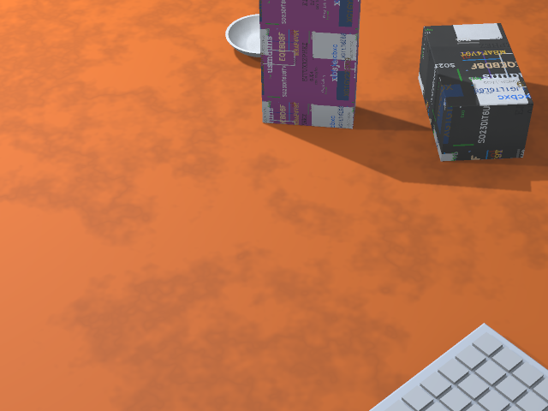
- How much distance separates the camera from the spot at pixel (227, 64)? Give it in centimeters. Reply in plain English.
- Looks like 105.6cm.
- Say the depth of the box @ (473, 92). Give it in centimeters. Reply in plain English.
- I'd estimate 90.3cm.
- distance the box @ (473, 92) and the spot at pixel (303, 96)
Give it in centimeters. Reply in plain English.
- That's roughly 16.0cm.
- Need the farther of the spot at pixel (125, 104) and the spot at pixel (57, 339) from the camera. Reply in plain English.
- Probably the spot at pixel (125, 104).
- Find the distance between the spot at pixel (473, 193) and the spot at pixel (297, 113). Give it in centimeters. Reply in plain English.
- ~18.7cm
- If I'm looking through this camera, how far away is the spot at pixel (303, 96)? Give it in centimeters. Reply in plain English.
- 95.2cm.
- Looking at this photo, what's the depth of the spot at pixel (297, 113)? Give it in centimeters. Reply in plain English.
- I'd estimate 96.6cm.
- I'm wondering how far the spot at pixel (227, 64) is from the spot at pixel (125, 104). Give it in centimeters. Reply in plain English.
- Looks like 12.1cm.
